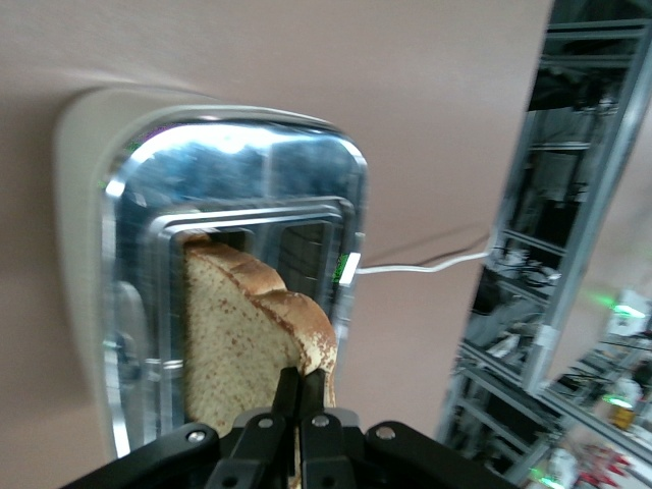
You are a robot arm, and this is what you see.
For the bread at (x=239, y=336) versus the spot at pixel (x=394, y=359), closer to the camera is the bread at (x=239, y=336).
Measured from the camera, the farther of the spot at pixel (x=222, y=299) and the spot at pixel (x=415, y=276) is the spot at pixel (x=415, y=276).
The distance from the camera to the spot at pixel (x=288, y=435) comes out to twelve centimetres.
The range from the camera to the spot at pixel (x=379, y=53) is forty-three centimetres.
